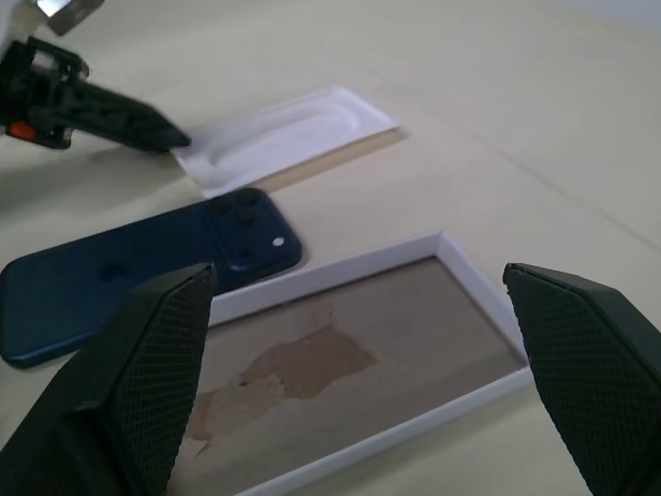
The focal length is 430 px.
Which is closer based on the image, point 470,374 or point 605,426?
point 605,426

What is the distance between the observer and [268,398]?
7.22 inches

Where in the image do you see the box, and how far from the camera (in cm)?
(351,389), 18.4 cm

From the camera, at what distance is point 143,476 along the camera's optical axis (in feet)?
0.204

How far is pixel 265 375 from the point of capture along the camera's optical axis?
0.630 feet

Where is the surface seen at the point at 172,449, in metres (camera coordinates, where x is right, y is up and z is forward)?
(-0.027, -0.035, 0.072)

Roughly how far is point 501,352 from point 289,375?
9.7 centimetres

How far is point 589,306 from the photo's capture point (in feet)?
0.237

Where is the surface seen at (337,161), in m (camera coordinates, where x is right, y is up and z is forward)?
(0.005, 0.063, 0.312)

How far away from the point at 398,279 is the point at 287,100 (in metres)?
0.231

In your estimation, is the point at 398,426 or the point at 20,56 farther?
the point at 20,56

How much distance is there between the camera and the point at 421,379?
0.607 feet

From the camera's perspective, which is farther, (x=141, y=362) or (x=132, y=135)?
(x=132, y=135)

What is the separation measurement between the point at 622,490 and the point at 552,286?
0.035 meters

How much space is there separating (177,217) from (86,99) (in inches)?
3.68

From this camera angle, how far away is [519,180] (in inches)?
11.33

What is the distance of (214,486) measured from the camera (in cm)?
15.7

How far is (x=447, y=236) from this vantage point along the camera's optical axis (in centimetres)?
24.2
